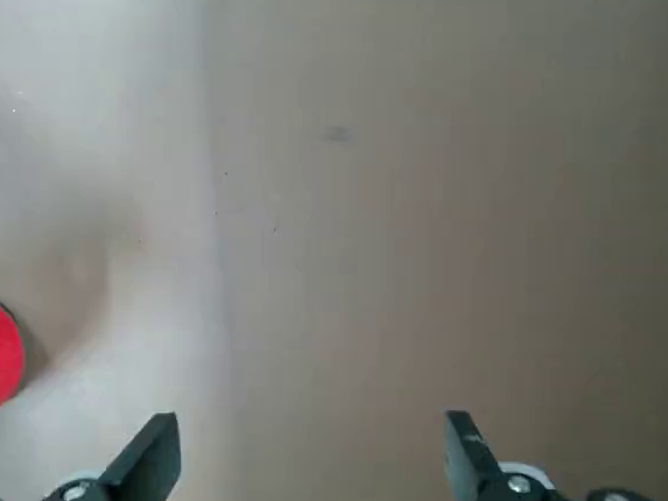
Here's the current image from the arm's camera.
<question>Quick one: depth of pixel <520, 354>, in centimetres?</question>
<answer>64.2cm.</answer>
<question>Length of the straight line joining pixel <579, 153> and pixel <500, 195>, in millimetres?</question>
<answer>124mm.</answer>
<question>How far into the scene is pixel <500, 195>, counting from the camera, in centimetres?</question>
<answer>62.5cm.</answer>
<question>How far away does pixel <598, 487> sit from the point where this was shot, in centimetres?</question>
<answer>65.6cm.</answer>
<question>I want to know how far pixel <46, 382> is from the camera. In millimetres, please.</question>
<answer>648mm.</answer>
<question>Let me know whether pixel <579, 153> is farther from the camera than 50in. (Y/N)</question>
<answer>N.</answer>
